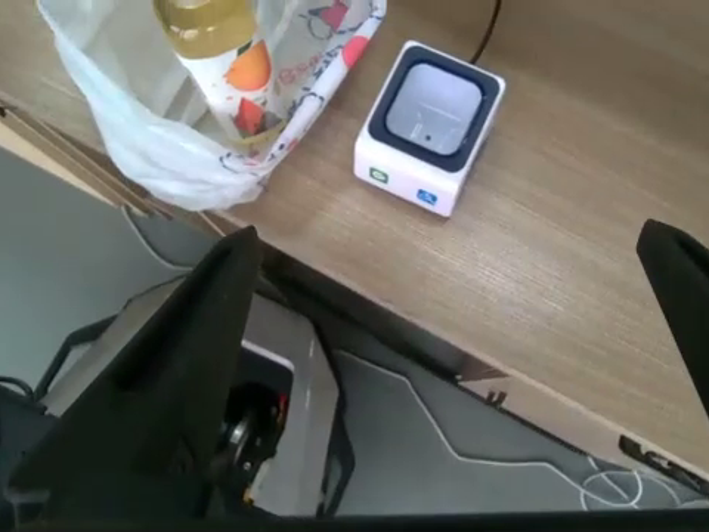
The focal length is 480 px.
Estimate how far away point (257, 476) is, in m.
0.83
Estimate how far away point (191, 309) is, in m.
0.09
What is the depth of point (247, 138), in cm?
42.9
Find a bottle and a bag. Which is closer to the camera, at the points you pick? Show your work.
Bottle: at (211, 28), depth ≈ 30.8 cm
Bag: at (160, 130), depth ≈ 35.1 cm
Comparison: 30.8 < 35.1
Closer: bottle
